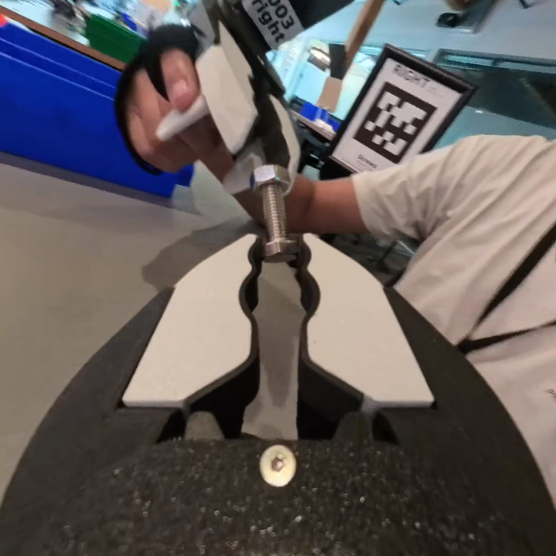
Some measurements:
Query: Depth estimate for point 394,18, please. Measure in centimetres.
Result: ~429.7 centimetres.
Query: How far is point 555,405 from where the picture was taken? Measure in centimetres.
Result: ~30.3 centimetres.
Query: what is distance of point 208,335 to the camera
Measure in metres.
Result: ~0.079 metres.
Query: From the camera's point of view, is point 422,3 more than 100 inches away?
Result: Yes.
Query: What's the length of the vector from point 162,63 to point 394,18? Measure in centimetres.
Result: ~599.7 centimetres.
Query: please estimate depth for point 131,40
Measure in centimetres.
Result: ~129.4 centimetres.
